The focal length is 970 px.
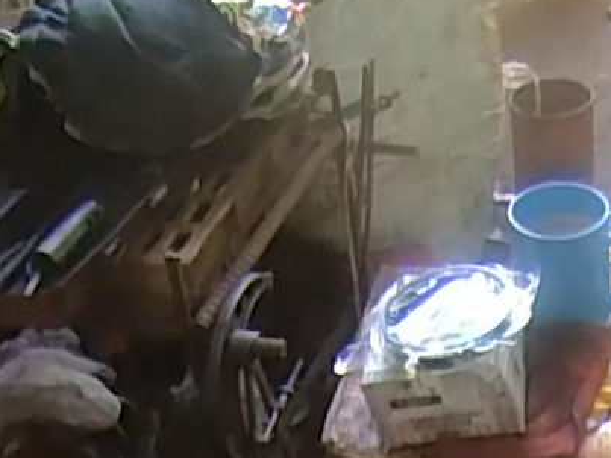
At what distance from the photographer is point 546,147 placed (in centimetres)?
118.5

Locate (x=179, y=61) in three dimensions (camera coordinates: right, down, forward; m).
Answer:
(-0.091, -0.121, 0.711)

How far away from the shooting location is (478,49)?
1.112m

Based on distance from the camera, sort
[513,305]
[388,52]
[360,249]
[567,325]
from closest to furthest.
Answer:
[513,305]
[567,325]
[360,249]
[388,52]

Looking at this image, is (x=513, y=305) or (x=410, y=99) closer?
(x=513, y=305)

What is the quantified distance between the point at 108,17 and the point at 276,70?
5.02 inches

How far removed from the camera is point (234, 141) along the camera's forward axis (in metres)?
0.741

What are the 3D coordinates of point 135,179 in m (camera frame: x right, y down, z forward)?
(-0.120, -0.035, 0.708)

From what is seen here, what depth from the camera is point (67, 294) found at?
61.7cm

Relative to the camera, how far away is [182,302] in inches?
25.16

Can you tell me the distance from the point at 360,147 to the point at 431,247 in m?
0.354

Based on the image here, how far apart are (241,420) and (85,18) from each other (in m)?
0.306

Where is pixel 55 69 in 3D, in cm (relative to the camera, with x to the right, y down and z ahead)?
(-17.5, -11.3, 70.1)

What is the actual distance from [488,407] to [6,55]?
0.420 m

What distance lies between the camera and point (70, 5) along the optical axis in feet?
2.379

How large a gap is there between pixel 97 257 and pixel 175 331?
0.071 meters

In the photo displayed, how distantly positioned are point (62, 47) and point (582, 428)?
45.7cm

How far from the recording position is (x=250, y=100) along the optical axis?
733 millimetres

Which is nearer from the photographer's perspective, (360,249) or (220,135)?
(220,135)

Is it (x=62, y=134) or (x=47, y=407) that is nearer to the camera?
(x=62, y=134)

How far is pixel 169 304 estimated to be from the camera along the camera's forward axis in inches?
25.08

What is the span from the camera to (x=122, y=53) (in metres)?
0.700

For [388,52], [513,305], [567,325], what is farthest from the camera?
[388,52]
